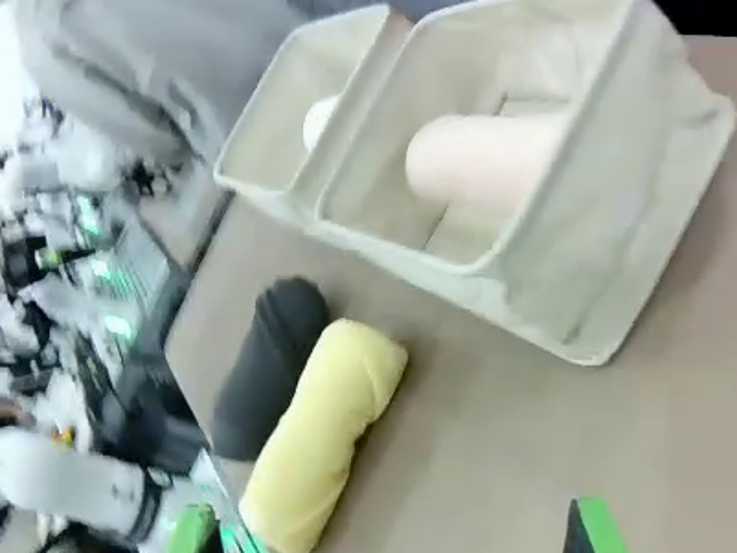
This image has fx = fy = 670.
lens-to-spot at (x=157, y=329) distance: 203.0 cm
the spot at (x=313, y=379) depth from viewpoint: 56.9 cm
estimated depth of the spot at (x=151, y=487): 99.6 cm
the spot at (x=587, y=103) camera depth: 34.4 cm
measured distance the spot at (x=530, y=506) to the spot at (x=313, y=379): 22.6 cm
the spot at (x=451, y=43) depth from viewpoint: 58.0 cm
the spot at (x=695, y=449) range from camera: 34.2 cm
